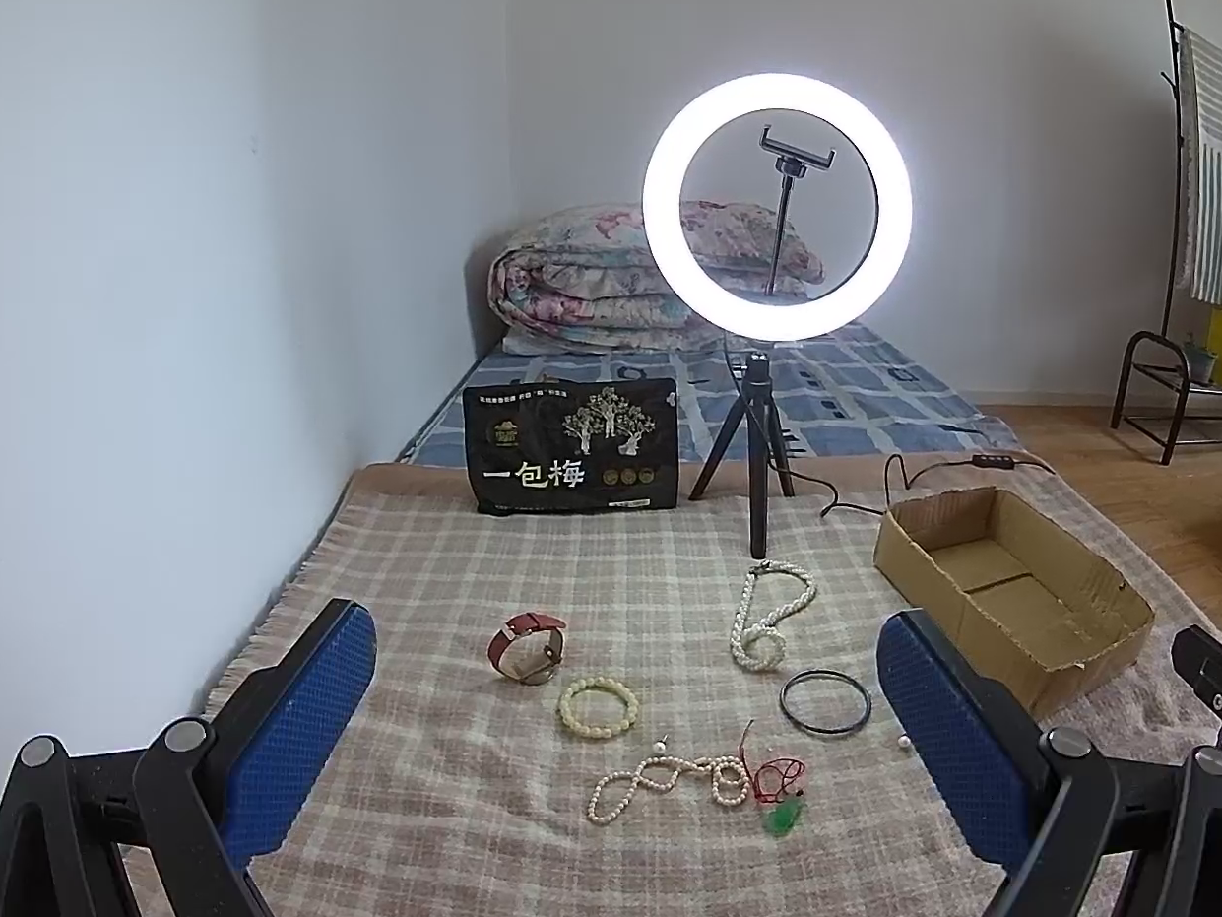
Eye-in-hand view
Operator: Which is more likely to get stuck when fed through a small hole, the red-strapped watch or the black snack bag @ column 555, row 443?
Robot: the black snack bag
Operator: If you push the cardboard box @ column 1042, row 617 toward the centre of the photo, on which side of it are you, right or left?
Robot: right
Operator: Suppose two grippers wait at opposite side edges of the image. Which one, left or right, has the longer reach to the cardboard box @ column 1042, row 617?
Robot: left
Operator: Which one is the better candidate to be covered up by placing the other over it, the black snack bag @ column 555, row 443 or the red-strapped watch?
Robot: the red-strapped watch
